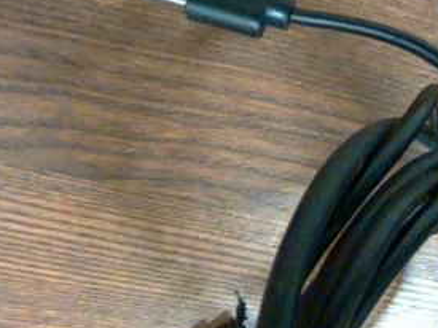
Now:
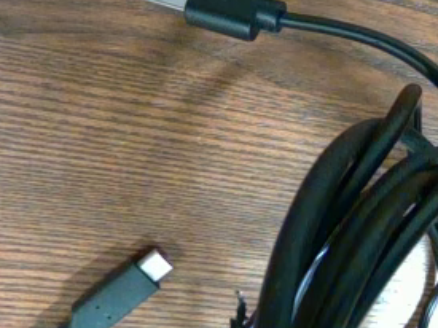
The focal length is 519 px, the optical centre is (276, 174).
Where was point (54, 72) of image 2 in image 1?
[131, 211]
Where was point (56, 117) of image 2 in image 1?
[127, 248]
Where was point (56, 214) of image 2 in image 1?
out of view
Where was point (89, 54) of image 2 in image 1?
[163, 197]
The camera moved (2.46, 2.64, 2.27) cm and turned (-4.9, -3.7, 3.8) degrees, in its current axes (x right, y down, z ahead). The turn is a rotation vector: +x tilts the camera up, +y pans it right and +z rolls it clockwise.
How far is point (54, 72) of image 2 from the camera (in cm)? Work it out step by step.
In image 1: (131, 211)
Lens distortion: small
With the camera's turn undone = (131, 211) rotated by (4.9, 3.7, -3.8) degrees = (168, 175)
Parallax in x = 168 - 54 = 114 px
Pixels from centre = 168 - 276 = -108 px
Depth = (focal length · move right - pixels from centre · move ahead) / parallax = (519 · 2.46 - (-108) · 2.27) / 114 = (1276.74 - (-245.16)) / 114 = 1521.9 / 114 = 13.4 cm
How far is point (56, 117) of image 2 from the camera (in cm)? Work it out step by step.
In image 1: (127, 248)
Lens distortion: small
With the camera's turn undone = (127, 248) rotated by (4.9, 3.7, -3.8) degrees = (167, 211)
Parallax in x = 167 - 56 = 111 px
Pixels from centre = 167 - 276 = -109 px
Depth = (focal length · move right - pixels from centre · move ahead) / parallax = (519 · 2.46 - (-109) · 2.27) / 111 = (1276.74 - (-247.43)) / 111 = 1524.17 / 111 = 13.7 cm
